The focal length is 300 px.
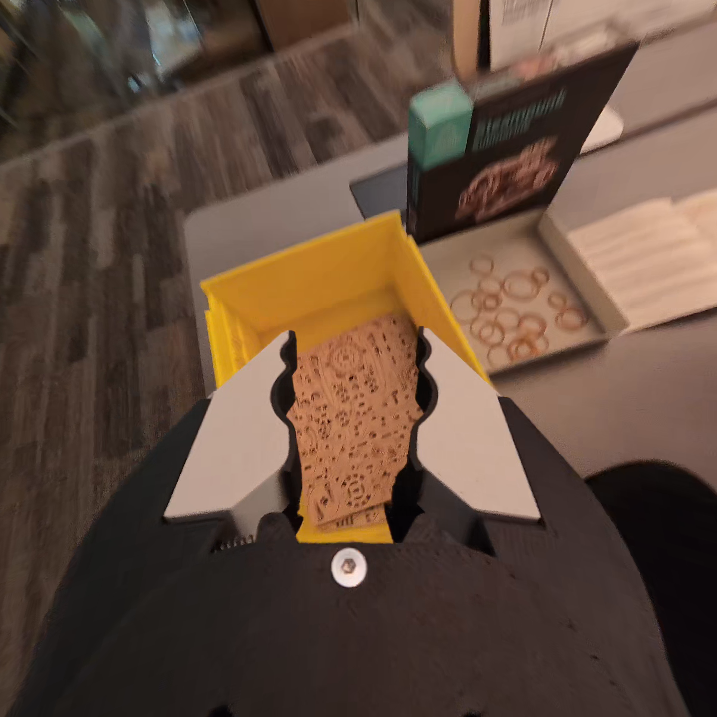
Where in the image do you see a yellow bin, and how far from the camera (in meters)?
[310, 287], 0.348 meters

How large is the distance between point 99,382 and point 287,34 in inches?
93.62

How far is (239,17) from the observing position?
2029mm

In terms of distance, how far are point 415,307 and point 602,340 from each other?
0.204m

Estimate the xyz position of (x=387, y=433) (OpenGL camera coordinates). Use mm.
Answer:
(30, -77, -309)

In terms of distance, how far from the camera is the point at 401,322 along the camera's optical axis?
35.2 cm

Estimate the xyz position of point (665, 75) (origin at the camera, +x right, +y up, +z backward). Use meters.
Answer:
(0.467, 0.430, -0.458)

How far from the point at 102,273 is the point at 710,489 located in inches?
82.98

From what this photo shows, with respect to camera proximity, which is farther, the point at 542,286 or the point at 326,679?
the point at 542,286

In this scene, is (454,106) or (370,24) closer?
(454,106)

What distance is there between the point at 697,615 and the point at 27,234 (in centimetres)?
280.3

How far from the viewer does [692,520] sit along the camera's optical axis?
0.245 metres

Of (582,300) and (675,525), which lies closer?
(675,525)

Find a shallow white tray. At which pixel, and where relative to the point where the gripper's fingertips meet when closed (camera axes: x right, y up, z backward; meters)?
[582,310], offset (0.253, 0.040, -0.188)

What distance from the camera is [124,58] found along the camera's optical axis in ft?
7.909

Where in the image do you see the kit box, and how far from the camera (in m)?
(516, 155), 0.301 m

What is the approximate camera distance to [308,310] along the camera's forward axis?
379 mm

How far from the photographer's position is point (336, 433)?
12.43 inches

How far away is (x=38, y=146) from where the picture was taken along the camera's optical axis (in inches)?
82.91

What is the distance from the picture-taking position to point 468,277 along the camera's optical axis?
37.7 cm
